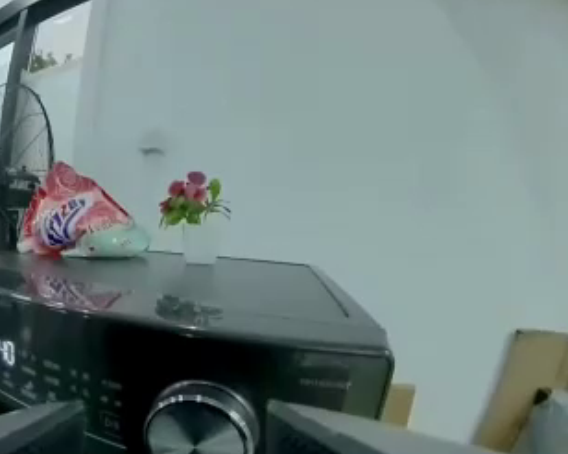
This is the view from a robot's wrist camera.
Guess how far the dial at (201, 436) is from the lens. Give it in mm. Digits only. 120
Guess how far the surface at (98, 224) is from the lens. Give it in mm. Digits only. 391
Guess how far the surface at (216, 126) is from the lens. Give it in mm. Digits only. 936
Guess how far the surface at (224, 403) is from the lens. Give it in mm. Digits only. 128
